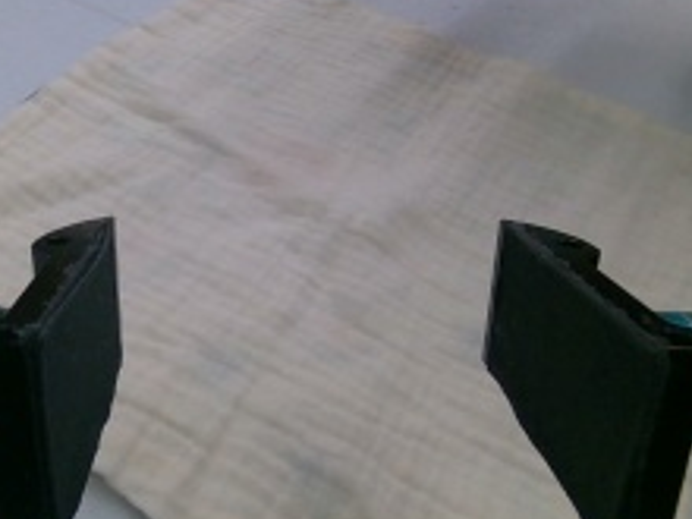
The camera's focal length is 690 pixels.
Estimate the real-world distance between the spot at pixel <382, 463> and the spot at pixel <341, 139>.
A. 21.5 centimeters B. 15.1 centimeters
B
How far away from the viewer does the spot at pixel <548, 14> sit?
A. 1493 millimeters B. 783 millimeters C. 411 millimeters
C
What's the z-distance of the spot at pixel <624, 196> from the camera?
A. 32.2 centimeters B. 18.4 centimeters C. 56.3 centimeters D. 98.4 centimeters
A
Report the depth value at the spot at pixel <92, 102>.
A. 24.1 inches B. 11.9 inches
B
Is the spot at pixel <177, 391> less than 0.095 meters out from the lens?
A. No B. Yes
A
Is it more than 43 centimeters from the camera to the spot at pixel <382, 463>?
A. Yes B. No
B
